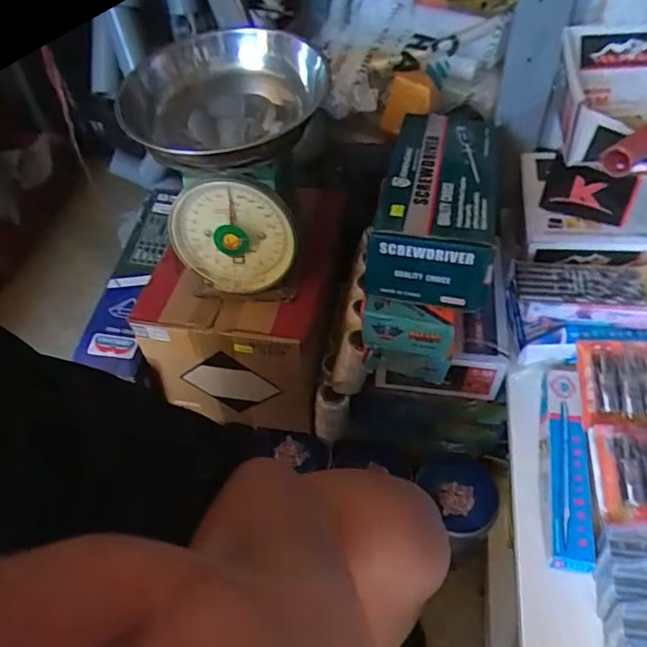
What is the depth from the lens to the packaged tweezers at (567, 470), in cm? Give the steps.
Edges: (556, 368), (572, 571)
Real span parallel to the image plane ≈ 20.4 cm
Span in the image = √((572 − 556)² + (571 − 368)²) = 204 px
Focal length ≈ 550 px
Depth = focal length × real span ÷ span in the image = 550 × 20.4 ÷ 204 = 55.0 cm
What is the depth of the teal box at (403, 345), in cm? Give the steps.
Edges: (361, 331), (455, 346)
Real span parallel to the image plane ≈ 10.1 cm
Span in the image = √((455 − 361)² + (346 − 331)²) = 95 px
Depth = focal length × real span ÷ span in the image = 550 × 10.1 ÷ 95 = 58.5 cm
